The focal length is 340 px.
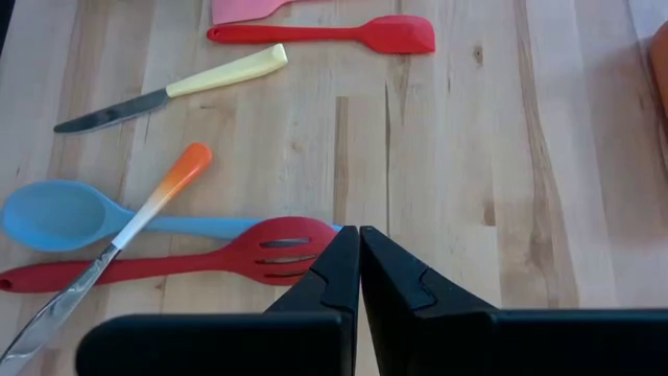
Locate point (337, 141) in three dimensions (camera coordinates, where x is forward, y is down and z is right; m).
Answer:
(0.292, -0.038, 0.005)

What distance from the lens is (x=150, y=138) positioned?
297 millimetres

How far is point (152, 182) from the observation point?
11.37 inches

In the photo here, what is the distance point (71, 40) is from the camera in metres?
0.321

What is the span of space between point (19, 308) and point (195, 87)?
22.8 centimetres

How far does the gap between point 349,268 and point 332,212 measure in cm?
20.3

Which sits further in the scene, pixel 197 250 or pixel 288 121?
pixel 288 121

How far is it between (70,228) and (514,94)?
38.6 centimetres

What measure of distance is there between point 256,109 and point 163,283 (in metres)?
0.163

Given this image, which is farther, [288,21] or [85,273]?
[288,21]

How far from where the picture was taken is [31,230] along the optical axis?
26.6 centimetres

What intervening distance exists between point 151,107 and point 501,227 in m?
0.315

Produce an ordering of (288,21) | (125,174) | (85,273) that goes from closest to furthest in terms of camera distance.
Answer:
(85,273) → (125,174) → (288,21)

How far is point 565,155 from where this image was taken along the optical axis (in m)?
0.283

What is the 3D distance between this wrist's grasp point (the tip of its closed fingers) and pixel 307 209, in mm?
174

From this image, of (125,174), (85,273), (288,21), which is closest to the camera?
(85,273)

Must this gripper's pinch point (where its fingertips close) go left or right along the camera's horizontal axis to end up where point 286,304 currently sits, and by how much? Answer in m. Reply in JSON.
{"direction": "left", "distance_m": 0.019}

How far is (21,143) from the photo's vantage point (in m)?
0.299

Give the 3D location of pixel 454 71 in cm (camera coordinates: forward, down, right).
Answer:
(30.3, -10.3, 10.9)

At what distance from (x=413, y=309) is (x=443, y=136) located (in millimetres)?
251

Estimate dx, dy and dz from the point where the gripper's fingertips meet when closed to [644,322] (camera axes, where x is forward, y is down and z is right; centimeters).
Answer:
(-7.3, -0.4, 2.3)

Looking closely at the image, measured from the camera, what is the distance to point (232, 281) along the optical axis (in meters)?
0.269

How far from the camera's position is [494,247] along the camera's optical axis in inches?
10.58

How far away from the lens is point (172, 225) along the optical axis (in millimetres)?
266

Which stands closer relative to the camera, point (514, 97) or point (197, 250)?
point (197, 250)

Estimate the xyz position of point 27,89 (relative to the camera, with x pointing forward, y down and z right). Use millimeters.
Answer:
(310, -89, -281)

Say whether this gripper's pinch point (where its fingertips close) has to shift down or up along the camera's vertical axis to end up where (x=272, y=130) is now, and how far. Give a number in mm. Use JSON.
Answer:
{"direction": "up", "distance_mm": 67}
